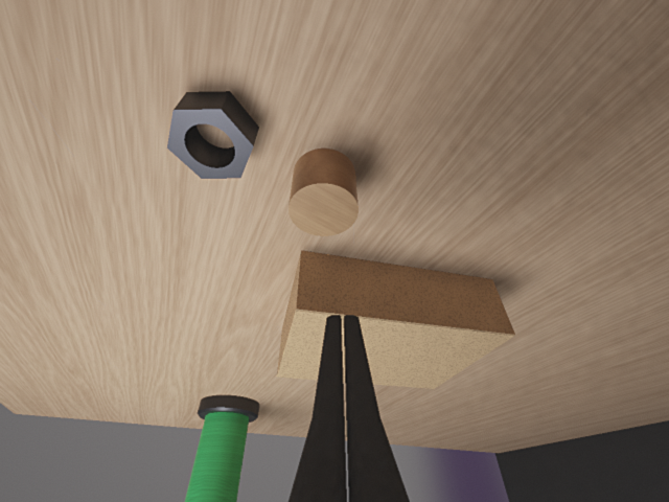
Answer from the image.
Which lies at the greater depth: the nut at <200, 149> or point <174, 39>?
The nut at <200, 149> is more distant.
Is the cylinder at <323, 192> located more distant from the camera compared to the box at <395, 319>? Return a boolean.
false
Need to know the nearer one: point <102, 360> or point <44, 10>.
Point <44, 10> is nearer.
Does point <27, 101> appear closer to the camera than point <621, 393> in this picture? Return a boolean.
true
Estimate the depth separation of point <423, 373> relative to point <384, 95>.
Estimated 0.124 m.
